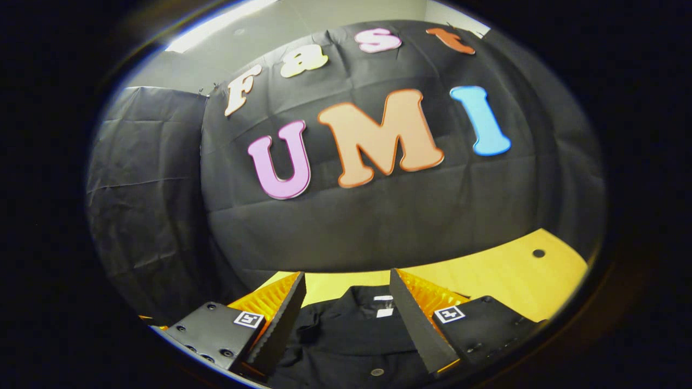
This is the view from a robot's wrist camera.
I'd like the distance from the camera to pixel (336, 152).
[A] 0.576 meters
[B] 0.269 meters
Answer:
A
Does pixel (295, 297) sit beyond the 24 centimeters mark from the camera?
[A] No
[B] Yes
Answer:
A
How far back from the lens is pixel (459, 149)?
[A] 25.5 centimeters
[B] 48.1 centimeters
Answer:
B
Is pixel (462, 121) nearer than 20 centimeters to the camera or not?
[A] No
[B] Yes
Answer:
A
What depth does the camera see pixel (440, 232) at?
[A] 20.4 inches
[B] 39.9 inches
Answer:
A
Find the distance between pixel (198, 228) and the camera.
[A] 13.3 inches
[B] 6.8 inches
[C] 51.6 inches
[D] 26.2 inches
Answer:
D
